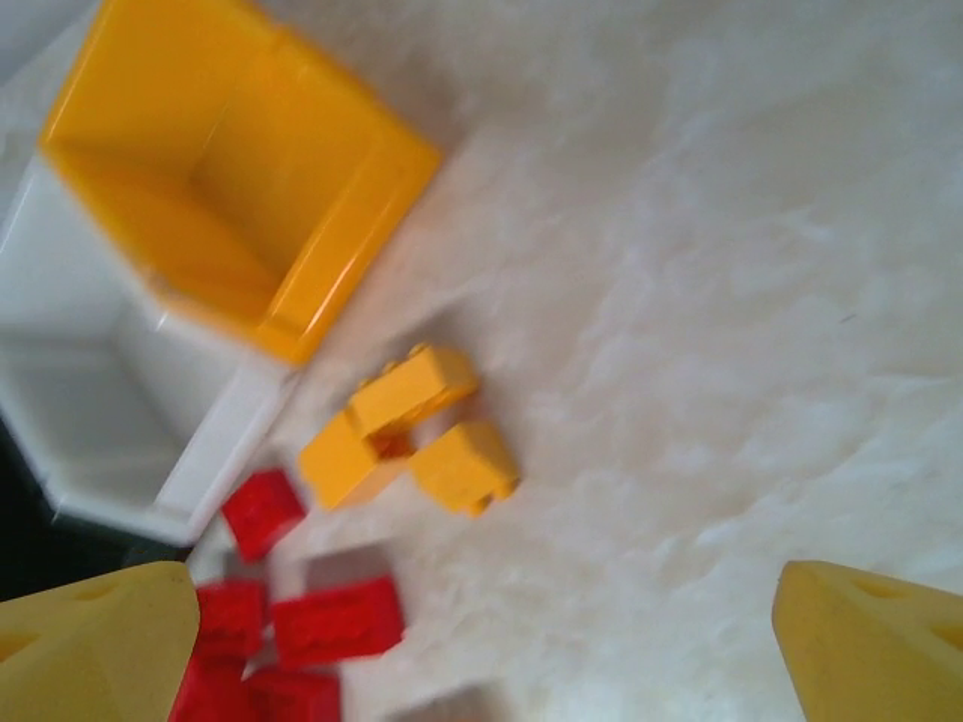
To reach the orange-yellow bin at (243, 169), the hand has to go left.
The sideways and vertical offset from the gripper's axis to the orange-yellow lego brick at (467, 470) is 0.6 cm to the left and 7.2 cm down.
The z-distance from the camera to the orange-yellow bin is 34.2 cm.
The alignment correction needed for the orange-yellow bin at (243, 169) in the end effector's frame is 13.8 cm to the left and 2.7 cm up.
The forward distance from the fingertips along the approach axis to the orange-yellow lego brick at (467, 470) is 13.2 cm.
